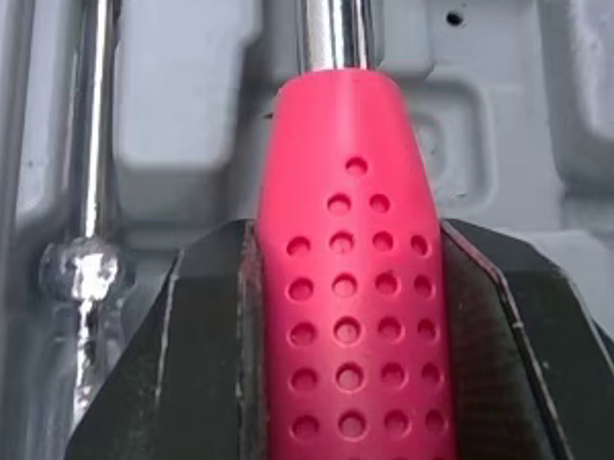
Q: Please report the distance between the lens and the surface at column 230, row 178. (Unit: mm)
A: 115 mm
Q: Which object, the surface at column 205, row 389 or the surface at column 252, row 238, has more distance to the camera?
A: the surface at column 252, row 238
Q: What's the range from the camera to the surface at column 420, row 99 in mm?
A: 127 mm
